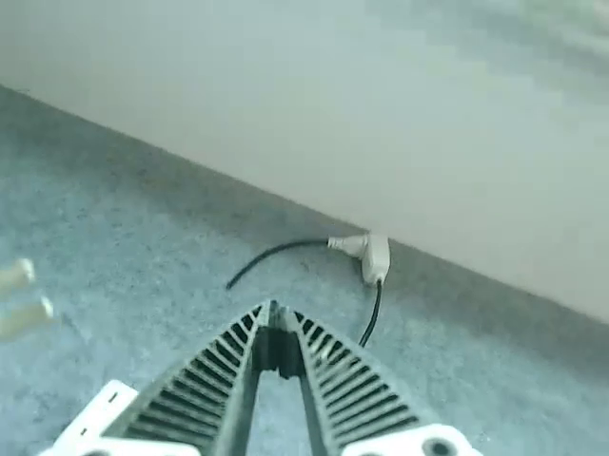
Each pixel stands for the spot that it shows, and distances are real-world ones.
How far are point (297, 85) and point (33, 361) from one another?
11.84 inches

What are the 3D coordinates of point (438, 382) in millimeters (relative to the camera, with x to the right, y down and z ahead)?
(92, 117, 327)

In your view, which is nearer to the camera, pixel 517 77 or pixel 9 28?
pixel 517 77

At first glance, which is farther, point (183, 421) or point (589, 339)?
point (589, 339)

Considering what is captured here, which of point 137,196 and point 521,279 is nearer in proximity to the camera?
point 137,196

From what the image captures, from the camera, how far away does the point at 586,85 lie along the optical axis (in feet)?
1.140

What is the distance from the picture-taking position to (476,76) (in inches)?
14.29

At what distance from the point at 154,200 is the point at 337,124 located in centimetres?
18.5

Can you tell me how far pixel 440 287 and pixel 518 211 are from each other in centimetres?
11.0

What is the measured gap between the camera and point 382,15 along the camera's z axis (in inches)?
13.80

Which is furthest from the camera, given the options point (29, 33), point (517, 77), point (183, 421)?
point (29, 33)

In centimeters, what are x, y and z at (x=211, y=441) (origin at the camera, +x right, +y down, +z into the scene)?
(-1.9, 3.8, 7.7)

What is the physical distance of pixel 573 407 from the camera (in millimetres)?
355

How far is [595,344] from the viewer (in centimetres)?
43.5

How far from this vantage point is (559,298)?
0.478 meters

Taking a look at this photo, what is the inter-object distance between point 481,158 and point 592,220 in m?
0.128

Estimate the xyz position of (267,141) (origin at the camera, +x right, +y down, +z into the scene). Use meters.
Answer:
(-0.051, -0.091, 0.446)

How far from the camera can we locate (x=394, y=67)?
37.5 cm

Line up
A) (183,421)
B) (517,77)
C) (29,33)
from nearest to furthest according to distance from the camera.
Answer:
(183,421) → (517,77) → (29,33)

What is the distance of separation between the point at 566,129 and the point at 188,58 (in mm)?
350

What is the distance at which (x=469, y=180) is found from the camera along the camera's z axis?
423 mm

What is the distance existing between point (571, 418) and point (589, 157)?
0.223 meters

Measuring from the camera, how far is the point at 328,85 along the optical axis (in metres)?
0.397
